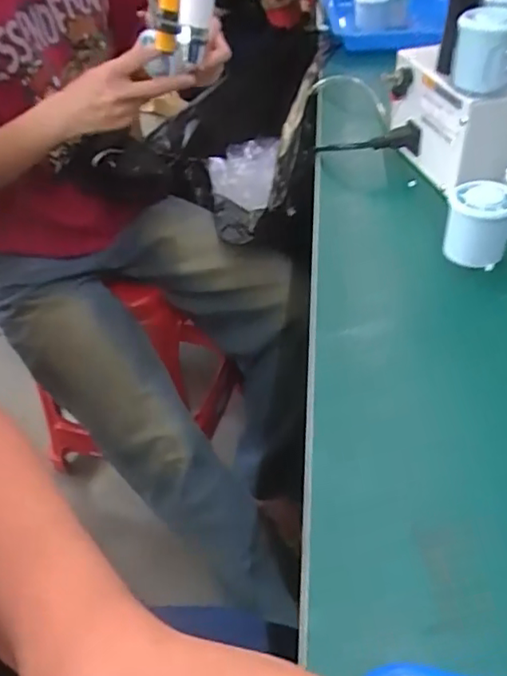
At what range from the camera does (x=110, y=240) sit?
891 millimetres

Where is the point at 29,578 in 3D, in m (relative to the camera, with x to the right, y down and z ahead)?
(-0.089, 0.095, 0.233)

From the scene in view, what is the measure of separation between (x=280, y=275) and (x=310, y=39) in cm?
44.9

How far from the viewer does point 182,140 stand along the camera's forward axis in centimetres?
116.6

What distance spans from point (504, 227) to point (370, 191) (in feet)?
0.636

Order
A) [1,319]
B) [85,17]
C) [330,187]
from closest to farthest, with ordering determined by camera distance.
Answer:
[330,187] → [85,17] → [1,319]

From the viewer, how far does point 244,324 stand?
0.935 metres

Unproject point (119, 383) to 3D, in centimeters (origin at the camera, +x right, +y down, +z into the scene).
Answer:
(-19.7, 6.7, 85.7)

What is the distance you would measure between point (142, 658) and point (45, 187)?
0.764m

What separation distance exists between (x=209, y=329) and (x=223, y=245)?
5.40 inches

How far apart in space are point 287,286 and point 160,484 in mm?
375

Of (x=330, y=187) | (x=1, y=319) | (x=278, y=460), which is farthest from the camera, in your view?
(x=278, y=460)

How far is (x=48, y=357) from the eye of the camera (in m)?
0.849

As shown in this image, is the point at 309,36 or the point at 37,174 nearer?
the point at 37,174

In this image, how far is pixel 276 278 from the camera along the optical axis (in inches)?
36.15

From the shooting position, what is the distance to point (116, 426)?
35.84 inches

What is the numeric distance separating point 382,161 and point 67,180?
46.3 centimetres

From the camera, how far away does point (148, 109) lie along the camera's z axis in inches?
89.84

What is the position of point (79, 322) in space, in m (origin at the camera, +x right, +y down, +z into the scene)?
(-0.242, -0.022, 0.814)

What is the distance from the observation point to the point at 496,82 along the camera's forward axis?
53.1 centimetres

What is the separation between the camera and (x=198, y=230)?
0.926 meters

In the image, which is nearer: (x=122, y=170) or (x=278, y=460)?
(x=122, y=170)

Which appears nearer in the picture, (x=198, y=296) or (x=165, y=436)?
(x=165, y=436)
